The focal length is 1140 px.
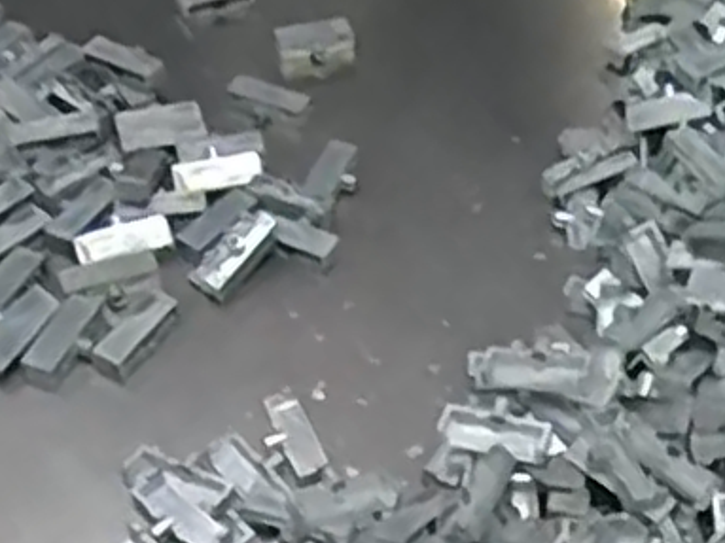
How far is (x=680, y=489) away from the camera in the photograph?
0.366 metres

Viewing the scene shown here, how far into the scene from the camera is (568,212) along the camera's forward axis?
1.574 ft

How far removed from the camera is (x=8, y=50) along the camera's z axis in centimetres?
55.3

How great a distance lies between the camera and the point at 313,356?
17.00 inches

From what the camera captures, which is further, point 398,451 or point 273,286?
point 273,286

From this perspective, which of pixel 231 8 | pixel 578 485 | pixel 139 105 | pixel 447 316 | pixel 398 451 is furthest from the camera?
pixel 231 8

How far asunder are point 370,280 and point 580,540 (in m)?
0.154

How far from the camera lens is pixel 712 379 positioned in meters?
0.380

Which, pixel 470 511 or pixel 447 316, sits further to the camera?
pixel 447 316

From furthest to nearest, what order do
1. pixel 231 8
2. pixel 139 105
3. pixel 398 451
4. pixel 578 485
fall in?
pixel 231 8 > pixel 139 105 > pixel 398 451 > pixel 578 485

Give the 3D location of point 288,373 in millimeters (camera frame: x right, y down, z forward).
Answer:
(-27, 38, 422)

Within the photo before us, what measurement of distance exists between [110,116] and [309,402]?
17.6 centimetres

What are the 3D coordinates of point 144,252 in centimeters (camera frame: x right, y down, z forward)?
(-8.5, -0.7, 45.8)

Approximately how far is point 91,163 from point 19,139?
0.117 ft

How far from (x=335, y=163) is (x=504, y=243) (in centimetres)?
8.0

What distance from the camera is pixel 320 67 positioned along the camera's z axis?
56.7cm

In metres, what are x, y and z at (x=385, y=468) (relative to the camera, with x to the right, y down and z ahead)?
(0.008, 0.068, 0.392)

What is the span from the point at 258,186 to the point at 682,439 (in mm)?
210

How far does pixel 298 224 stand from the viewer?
467mm

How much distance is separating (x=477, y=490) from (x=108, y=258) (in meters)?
0.178

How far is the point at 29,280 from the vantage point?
1.456 ft

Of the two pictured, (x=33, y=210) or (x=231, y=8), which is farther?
(x=231, y=8)

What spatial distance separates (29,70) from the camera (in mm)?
545
